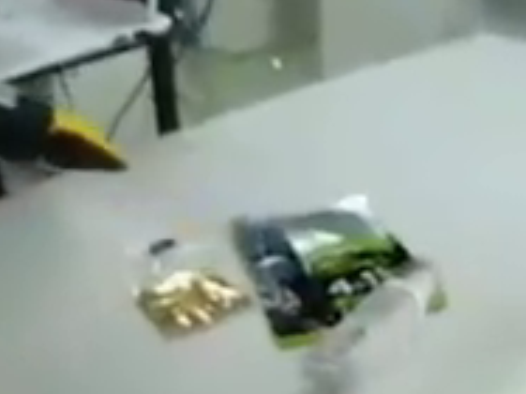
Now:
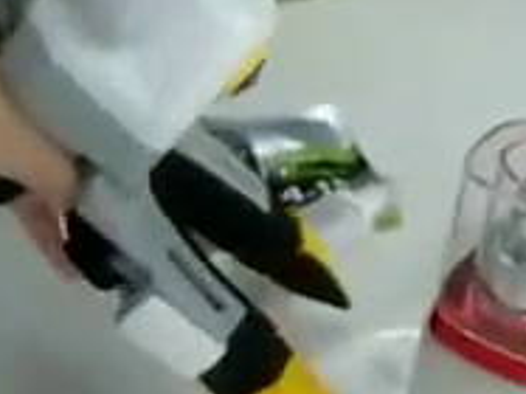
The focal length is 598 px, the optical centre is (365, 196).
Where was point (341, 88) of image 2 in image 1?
[360, 176]
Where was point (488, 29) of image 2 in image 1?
[485, 98]
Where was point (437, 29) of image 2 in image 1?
[438, 104]
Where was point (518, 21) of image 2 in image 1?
[512, 85]
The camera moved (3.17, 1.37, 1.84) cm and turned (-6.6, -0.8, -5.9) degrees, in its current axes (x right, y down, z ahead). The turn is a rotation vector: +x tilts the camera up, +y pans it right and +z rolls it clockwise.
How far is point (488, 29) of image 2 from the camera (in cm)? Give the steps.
Same point in image 1: (485, 98)
Lens distortion: too large to triangulate
Depth by eye: about 75.9 cm
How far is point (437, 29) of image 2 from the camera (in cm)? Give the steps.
Same point in image 1: (438, 104)
Lens distortion: too large to triangulate
Depth by eye: about 72.9 cm
